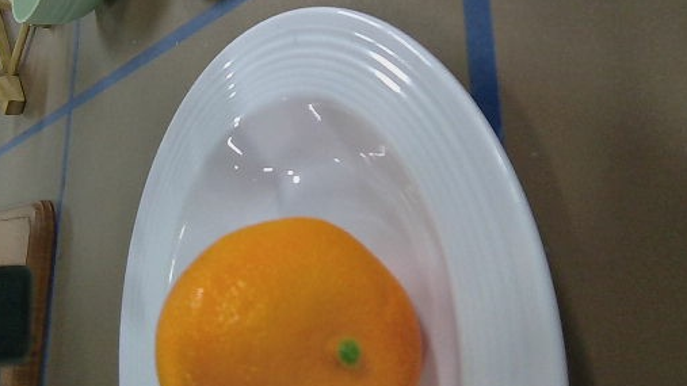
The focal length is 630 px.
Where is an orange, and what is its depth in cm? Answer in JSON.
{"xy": [287, 329], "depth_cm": 15.5}
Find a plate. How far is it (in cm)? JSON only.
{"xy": [324, 115], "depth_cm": 21.4}
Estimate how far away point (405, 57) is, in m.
0.18
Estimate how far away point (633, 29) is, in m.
0.16
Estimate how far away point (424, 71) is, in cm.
17.0
